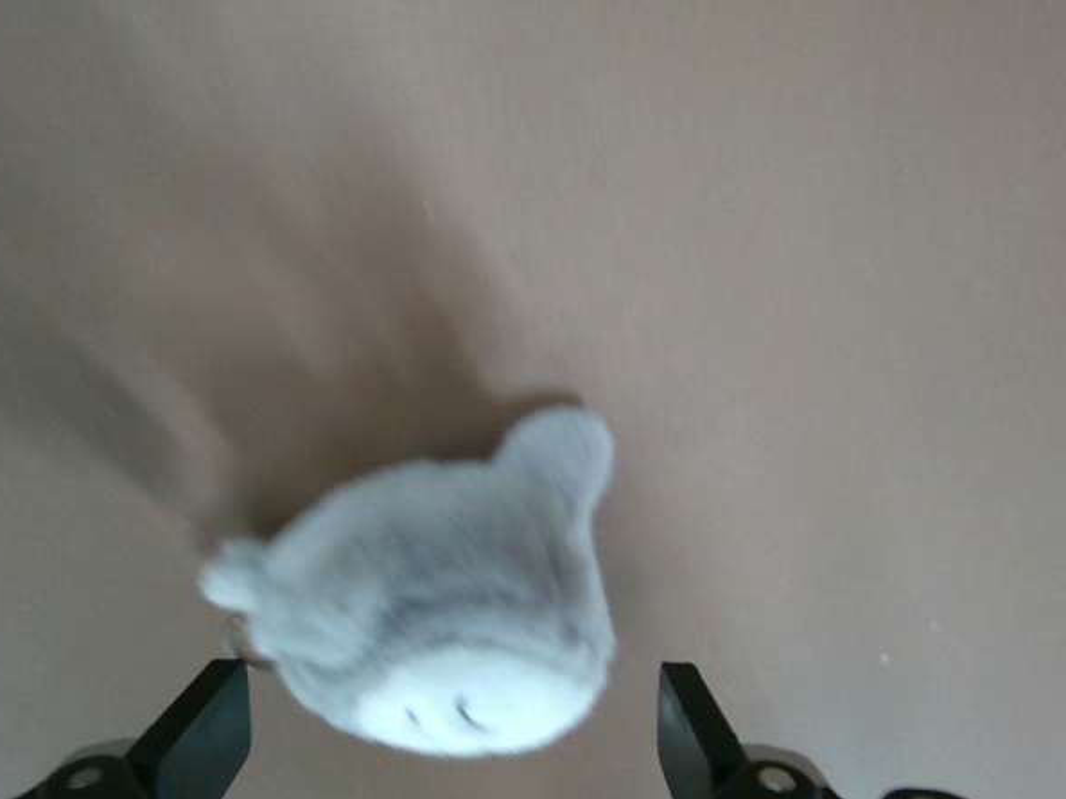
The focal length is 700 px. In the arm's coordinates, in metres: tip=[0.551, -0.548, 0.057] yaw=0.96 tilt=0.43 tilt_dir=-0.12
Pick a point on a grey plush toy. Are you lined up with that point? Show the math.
Grey plush toy: at (426, 609)
Going straight down, the gripper lands at: (443, 653)
Offset right in the image ~ -0.003 m
Offset up in the image ~ 0.010 m
Image right, in the arm's axes = (cos(yaw), sin(yaw)) = (cos(0.96), sin(0.96)) = (0.574, 0.819)
Image up, in the arm's axes = (-sin(yaw), cos(yaw)) = (-0.819, 0.574)
Move = offset right * image right + offset up * image up = -0.003 * (0.574, 0.819) + 0.010 * (-0.819, 0.574) = (-0.010, 0.003) m
Goal = tip + move = (0.551, -0.548) + (-0.010, 0.003) = (0.541, -0.545) m
Length of the move = sqrt((-0.010)**2 + 0.003**2) = 0.010 m
Lined up (within 0.02 m)? 0.010 < 0.02, so yes
